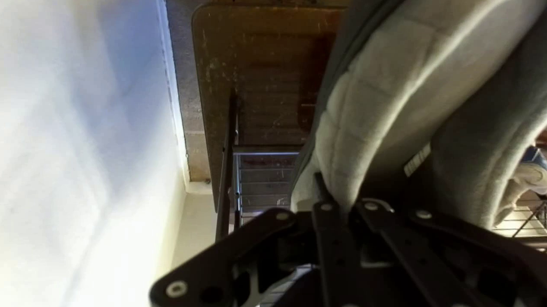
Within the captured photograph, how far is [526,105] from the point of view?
11.6cm

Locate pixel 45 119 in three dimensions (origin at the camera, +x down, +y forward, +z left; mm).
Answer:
(-57, 531, 381)

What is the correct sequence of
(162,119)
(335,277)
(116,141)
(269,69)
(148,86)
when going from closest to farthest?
(335,277) → (269,69) → (116,141) → (148,86) → (162,119)

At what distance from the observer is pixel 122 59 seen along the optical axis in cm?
83.8

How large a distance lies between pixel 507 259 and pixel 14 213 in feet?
1.957

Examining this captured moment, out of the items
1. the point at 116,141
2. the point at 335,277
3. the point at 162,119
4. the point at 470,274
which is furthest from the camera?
the point at 162,119

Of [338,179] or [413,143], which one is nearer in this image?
[338,179]

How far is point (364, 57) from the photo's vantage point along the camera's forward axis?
0.310 feet

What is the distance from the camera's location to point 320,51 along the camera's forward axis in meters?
0.518

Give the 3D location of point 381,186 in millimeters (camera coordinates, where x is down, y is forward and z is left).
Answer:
(17, 164, -56)

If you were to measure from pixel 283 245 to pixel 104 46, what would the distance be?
2.548ft

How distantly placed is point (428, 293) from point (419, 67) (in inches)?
2.30

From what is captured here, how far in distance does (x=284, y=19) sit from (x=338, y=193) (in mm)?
414

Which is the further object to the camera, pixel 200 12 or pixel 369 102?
pixel 200 12

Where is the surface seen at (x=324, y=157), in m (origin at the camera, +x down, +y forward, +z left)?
(0.002, 0.129, -0.021)

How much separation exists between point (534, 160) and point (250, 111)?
0.434m

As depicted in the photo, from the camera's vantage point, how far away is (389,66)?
0.296 feet

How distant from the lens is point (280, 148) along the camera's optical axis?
1.544ft

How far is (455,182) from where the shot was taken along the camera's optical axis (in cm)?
14.7

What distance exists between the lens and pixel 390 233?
0.102 m

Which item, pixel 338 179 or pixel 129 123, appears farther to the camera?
pixel 129 123

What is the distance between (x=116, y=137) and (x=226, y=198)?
1.793 ft

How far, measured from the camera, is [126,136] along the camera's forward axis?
2.888ft
